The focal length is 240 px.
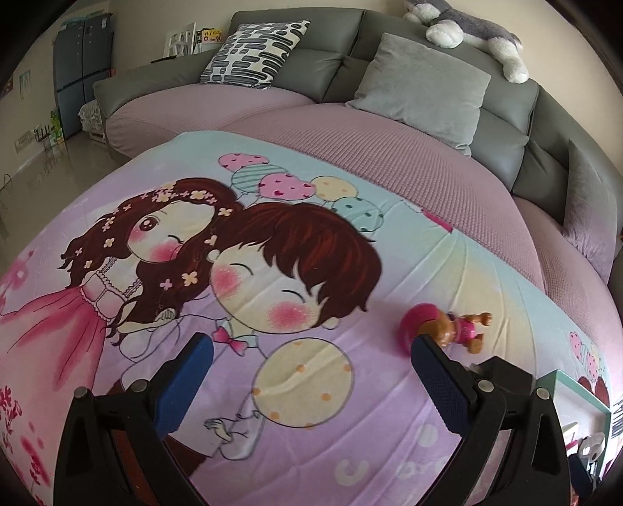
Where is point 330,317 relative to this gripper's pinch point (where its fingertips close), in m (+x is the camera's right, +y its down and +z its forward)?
(0.015, 0.001, 0.040)

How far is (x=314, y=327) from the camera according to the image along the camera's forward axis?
0.16 meters

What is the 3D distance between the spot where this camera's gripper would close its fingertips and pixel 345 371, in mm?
46

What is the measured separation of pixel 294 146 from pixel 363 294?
11.68 inches

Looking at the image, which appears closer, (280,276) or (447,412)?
(447,412)

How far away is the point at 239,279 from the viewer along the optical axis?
0.582ft

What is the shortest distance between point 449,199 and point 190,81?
1.22 m

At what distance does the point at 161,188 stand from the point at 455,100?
0.77m

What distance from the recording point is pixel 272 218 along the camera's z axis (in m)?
0.22

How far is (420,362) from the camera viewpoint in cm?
9.7

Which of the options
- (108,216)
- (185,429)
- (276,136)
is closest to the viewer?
(185,429)

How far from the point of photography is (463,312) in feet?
0.62

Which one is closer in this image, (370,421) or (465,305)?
(370,421)

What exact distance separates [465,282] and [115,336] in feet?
1.06

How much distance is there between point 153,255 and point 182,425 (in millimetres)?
139

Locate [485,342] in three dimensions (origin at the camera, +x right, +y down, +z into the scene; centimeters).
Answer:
(16.4, 7.0, 17.2)

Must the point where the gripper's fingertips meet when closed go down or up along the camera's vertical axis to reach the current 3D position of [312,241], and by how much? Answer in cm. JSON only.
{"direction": "up", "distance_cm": 5.8}

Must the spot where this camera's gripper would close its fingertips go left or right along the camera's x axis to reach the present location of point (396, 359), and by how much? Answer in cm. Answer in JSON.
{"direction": "right", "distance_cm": 6.3}

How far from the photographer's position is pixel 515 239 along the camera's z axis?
32.4 centimetres

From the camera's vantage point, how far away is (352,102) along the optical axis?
0.58 m

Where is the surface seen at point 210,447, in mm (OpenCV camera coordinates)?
(-59, 107, 104)

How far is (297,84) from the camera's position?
0.74 meters

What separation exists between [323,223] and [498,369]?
20.2 centimetres

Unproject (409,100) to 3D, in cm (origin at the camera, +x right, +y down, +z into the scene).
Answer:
(28.5, -48.2, 51.9)

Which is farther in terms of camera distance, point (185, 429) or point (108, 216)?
point (108, 216)

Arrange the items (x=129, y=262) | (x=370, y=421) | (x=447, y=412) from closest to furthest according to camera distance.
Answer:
(x=447, y=412), (x=370, y=421), (x=129, y=262)

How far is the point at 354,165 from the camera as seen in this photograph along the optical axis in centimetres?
35.1
